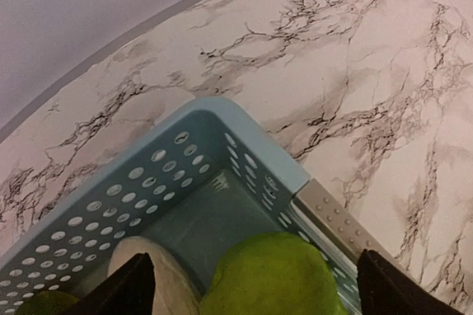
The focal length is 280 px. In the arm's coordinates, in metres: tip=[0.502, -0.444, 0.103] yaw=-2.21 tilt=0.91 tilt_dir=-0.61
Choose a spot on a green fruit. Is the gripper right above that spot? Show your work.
Green fruit: pixel (273, 275)
Going straight down, the gripper lands at: (258, 268)
Gap right in the picture ≈ 0.007 m
Gap up in the picture ≈ -0.004 m
Picture right, in the arm's axes = (cos(yaw), sin(yaw)) = (cos(-2.21), sin(-2.21)) = (-0.597, -0.803)
Picture up, in the arm's axes = (-sin(yaw), cos(yaw)) = (0.803, -0.597)
Move = gap right * picture right + gap up * picture up = 0.007 * (-0.597, -0.803) + (-0.004) * (0.803, -0.597) = (-0.007, -0.003) m
New position = tip + move = (0.502, -0.444) + (-0.007, -0.003) = (0.495, -0.447) m
Length of the move = sqrt((-0.007)^2 + (-0.003)^2) = 0.008 m
Lined up (within 0.02 m)? 0.008 < 0.02, so yes
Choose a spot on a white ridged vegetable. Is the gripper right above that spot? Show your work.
White ridged vegetable: pixel (177, 300)
Going straight down, the gripper lands at: (258, 268)
Gap right in the picture ≈ -0.045 m
Gap up in the picture ≈ -0.020 m
Picture right, in the arm's axes = (cos(yaw), sin(yaw)) = (cos(-2.21), sin(-2.21)) = (-0.597, -0.803)
Picture up, in the arm's axes = (-sin(yaw), cos(yaw)) = (0.803, -0.597)
Move = gap right * picture right + gap up * picture up = -0.045 * (-0.597, -0.803) + (-0.020) * (0.803, -0.597) = (0.011, 0.048) m
New position = tip + move = (0.502, -0.444) + (0.011, 0.048) = (0.513, -0.396) m
Length of the move = sqrt(0.011^2 + 0.048^2) = 0.049 m
Lined up (within 0.02 m)? 0.049 >= 0.02, so no
